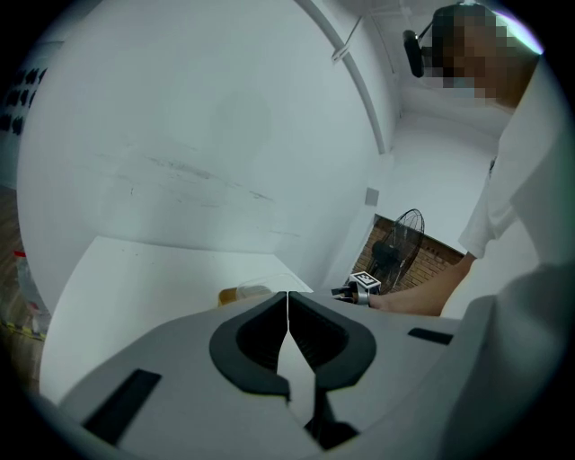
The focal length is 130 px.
Is pixel x=190, y=296 nearer to the point the photo was taken from than pixel x=267, y=291? Return a boolean.

True

how far away is pixel x=369, y=117 from the camera in this shot
Give it in millimetres. No need to be exact.

Roughly 902mm

Is pixel x=358, y=178 further back in the scene than pixel x=178, y=166? Return a boolean.

True

dist pixel x=369, y=117 to pixel x=378, y=169? Give it in millimetres. No need to be exact.

Roughly 670mm

Could you estimate how far pixel x=381, y=116 is from the camera? Give it in millimetres. No need to be exact.

Roughly 919mm

Compute the depth of pixel x=378, y=169 in camera coordinates. Give it in millimetres. No need to be exact.

Roughly 1387mm

What is the true 3D distance from pixel x=190, y=296 to pixel x=358, y=178? Give it in millimetres. No need to be exact.

Roughly 1413mm

distance from pixel x=178, y=166 to pixel x=267, y=291? Give it in millimetres. No need to be exact.

Roughly 482mm

